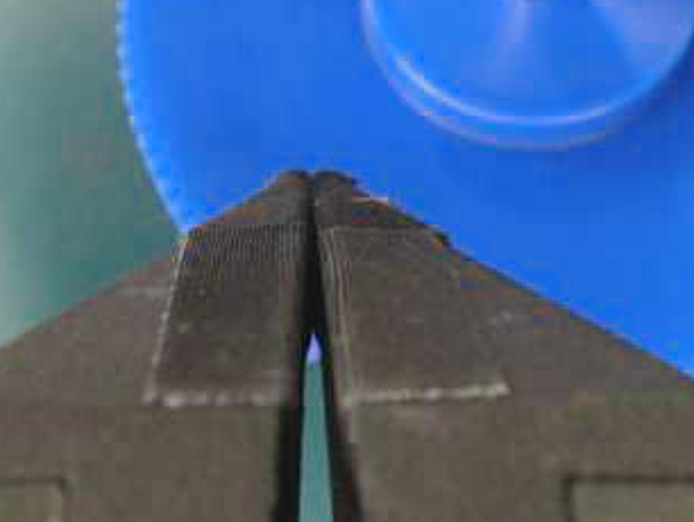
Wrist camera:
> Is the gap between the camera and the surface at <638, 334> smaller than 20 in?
Yes.
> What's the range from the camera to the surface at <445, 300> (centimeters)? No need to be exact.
Relative to the camera, the surface at <445, 300> sits at a depth of 11 cm.
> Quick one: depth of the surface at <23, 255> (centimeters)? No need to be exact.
The z-distance from the camera to the surface at <23, 255> is 30 cm.
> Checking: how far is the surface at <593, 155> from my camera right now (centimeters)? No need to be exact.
Looking through the camera, the surface at <593, 155> is about 24 cm away.
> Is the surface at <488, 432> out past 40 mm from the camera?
Yes.
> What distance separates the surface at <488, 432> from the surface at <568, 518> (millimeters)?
A straight line from the surface at <488, 432> to the surface at <568, 518> would be 11 mm long.
